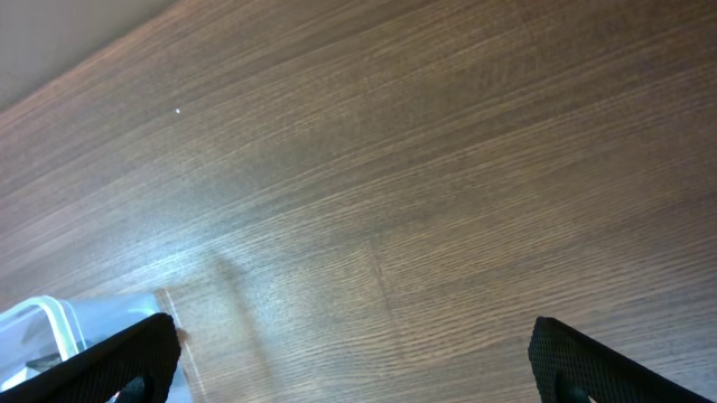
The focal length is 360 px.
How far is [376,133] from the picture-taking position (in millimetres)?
292

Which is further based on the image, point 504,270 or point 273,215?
point 273,215

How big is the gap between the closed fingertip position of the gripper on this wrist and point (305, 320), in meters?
0.213

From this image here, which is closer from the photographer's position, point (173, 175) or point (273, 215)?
point (273, 215)

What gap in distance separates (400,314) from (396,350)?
28mm

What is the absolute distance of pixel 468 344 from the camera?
0.262 metres

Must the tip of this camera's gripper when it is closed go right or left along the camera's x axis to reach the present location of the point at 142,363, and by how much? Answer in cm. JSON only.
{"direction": "left", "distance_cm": 4.7}

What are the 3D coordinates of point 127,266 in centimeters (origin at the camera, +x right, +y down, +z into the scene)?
(-21.6, 6.3, 34.2)

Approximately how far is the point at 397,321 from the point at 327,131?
162 millimetres

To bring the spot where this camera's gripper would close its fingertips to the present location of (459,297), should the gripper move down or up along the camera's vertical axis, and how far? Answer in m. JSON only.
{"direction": "down", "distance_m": 0.037}

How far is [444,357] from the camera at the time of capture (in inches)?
10.47

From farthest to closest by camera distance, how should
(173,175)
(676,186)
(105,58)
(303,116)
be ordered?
(105,58)
(173,175)
(303,116)
(676,186)

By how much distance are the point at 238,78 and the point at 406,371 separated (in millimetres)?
285

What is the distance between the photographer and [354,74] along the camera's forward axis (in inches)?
11.86

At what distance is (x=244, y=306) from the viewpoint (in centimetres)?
30.9

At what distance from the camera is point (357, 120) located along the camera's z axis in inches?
11.70

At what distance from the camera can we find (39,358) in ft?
1.145

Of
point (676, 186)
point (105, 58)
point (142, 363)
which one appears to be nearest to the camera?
point (142, 363)

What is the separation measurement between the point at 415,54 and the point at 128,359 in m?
0.279

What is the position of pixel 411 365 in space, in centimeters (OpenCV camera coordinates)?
(4.2, 12.4, 27.1)

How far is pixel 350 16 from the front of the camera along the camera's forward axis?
306 mm

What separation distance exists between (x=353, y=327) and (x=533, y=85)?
0.228 meters

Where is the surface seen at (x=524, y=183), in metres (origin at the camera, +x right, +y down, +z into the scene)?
(0.123, -0.012, 0.262)

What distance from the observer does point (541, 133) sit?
0.262m

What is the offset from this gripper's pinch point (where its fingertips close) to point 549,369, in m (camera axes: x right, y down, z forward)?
(0.047, 0.006, -0.009)

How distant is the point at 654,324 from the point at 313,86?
0.989ft

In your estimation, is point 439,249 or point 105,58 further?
point 105,58
